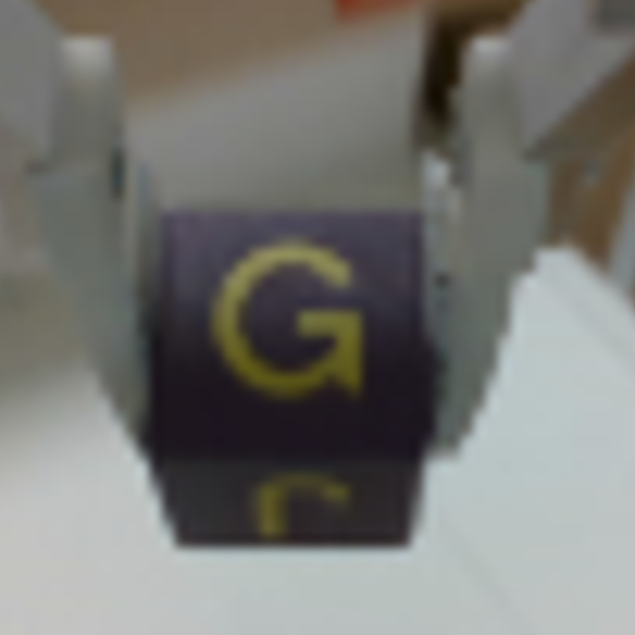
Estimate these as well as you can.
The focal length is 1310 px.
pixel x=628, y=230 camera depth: 18.0 in
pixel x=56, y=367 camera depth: 12.7 in
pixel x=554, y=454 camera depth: 12.7 in
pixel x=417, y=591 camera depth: 11.4 in
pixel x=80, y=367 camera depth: 12.8 in
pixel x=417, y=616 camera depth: 11.2 in
